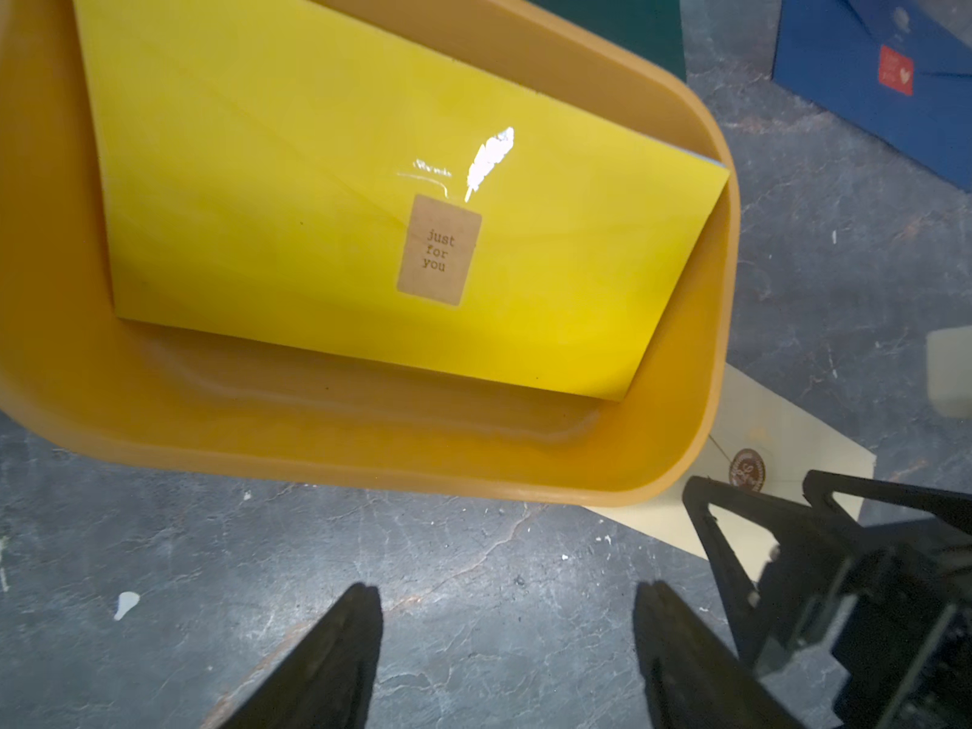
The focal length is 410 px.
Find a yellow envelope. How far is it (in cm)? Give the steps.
Pixel: (358, 201)
Endpoints: (96, 138), (695, 240)
Span in the image = sqrt((695 - 96)^2 + (240 - 138)^2) = 608 px
Actual span: about 21.4 cm
Depth = focal length * actual span / span in the image = 410 * 21.4 / 608 = 14.4 cm
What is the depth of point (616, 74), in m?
0.161
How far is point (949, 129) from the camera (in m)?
0.323
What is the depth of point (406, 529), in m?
0.196
